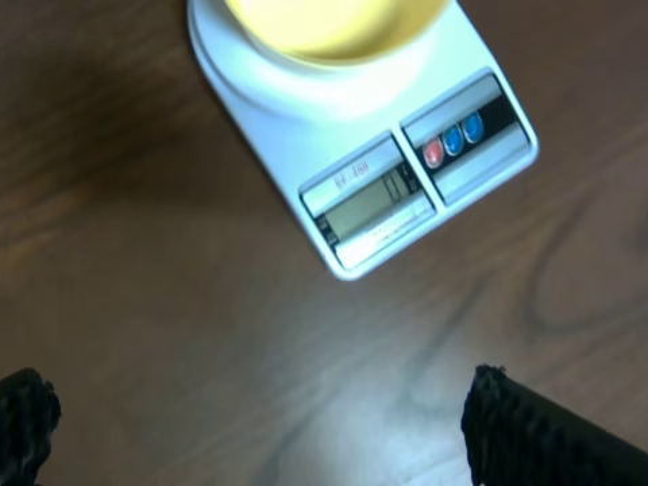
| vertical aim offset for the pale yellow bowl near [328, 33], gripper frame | Up 0.070 metres |
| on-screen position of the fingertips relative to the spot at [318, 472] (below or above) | Above |
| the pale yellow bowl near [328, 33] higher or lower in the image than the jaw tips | Higher |
